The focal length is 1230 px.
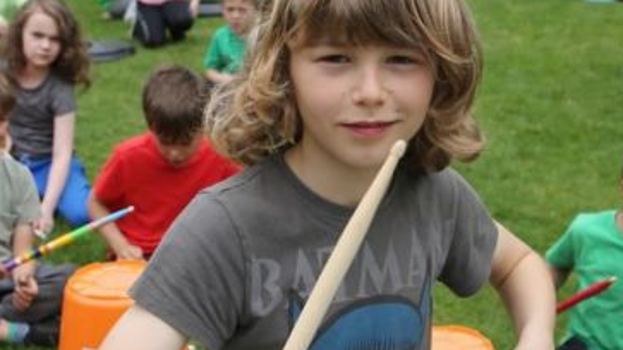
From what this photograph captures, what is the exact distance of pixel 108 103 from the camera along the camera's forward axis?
23.3 feet

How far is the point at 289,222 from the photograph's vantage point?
175cm

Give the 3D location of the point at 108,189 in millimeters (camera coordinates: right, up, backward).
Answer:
(-735, -53, -4522)

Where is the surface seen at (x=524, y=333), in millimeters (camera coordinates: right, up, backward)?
(339, -253, -1952)

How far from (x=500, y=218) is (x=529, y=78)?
8.59ft

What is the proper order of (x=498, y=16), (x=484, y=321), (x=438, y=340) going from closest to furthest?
(x=438, y=340) < (x=484, y=321) < (x=498, y=16)

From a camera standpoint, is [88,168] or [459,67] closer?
[459,67]

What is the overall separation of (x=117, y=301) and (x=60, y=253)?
1380 millimetres

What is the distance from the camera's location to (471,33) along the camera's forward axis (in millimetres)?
1764

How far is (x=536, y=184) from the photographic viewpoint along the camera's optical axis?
5.60 m

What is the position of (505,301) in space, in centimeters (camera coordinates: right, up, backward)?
(33, -21, -209)

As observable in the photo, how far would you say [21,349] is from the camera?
4074 mm

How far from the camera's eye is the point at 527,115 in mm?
6759

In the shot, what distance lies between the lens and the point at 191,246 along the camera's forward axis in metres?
1.68

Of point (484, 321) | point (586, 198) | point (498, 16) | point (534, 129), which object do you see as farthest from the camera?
point (498, 16)

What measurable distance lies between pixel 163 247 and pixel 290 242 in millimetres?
185

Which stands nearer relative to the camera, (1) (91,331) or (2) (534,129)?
(1) (91,331)

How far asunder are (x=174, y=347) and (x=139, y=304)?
0.07 metres

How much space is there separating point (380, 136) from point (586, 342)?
6.87ft

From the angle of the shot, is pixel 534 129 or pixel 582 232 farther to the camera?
pixel 534 129

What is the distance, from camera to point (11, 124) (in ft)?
17.6

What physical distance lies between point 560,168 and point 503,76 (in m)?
1.90

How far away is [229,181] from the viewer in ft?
5.89
